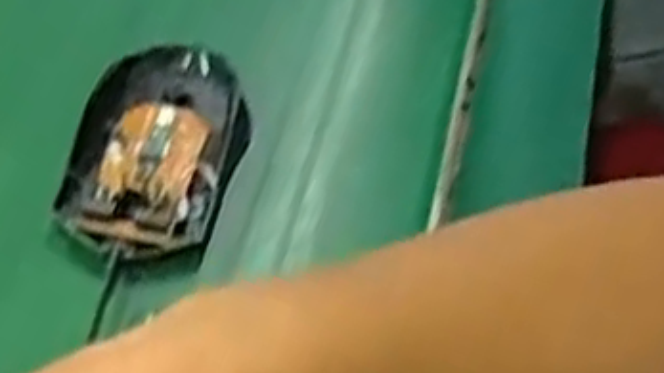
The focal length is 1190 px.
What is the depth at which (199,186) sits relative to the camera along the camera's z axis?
470 millimetres

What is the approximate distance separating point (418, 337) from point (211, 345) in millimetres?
70

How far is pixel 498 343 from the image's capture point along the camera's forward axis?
0.387 m

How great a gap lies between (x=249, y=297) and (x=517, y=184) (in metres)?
0.517

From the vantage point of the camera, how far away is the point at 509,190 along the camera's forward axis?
845 millimetres

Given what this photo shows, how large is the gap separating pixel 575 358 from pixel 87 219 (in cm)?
18.4

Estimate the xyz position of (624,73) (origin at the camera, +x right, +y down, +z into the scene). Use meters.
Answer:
(0.214, -0.082, 0.887)

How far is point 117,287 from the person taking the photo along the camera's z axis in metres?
0.438

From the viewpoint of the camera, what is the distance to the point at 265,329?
0.344m

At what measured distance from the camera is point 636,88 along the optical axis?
0.898m

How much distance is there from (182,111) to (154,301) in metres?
0.088

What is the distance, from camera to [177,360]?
1.072 ft

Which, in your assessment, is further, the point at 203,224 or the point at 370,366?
the point at 203,224

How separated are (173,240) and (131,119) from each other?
0.066 m

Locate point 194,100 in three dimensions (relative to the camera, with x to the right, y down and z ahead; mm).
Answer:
(-58, -36, 503)

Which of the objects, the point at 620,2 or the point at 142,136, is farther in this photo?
the point at 620,2

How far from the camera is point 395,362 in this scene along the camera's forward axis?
0.361 meters

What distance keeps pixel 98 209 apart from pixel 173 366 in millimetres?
134

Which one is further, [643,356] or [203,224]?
[203,224]

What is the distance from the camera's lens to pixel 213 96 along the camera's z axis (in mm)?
507

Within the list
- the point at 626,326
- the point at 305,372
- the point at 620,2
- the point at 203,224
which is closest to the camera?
the point at 305,372

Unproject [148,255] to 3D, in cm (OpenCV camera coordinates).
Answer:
(-6.8, 2.6, 44.2)

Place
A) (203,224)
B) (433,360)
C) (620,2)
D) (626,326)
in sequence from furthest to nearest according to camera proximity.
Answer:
(620,2)
(203,224)
(626,326)
(433,360)
